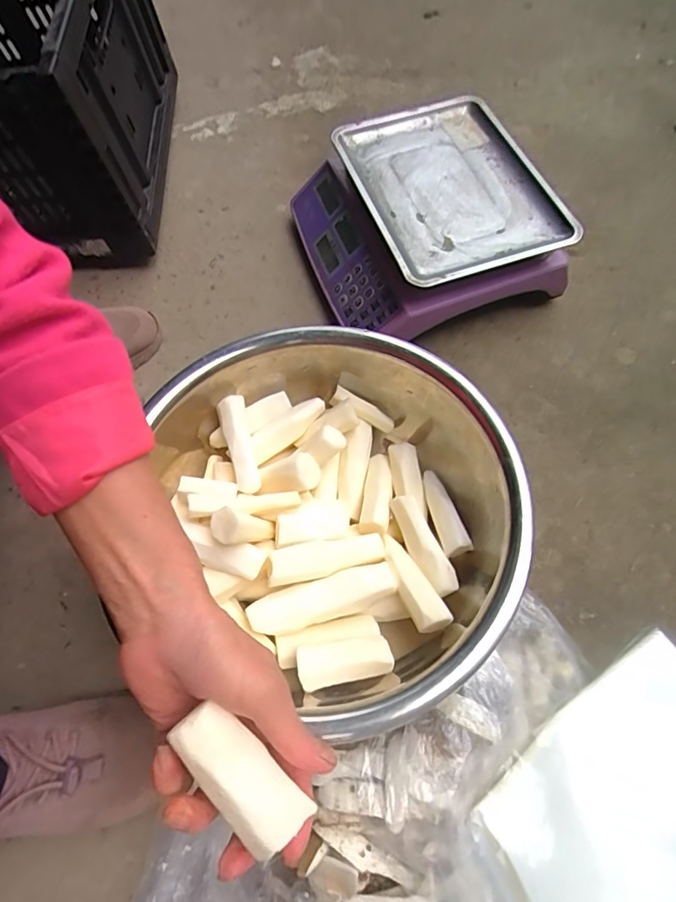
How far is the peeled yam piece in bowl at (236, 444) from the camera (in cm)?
44.9
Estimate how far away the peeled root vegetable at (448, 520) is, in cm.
45.5
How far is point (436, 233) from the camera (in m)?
0.528
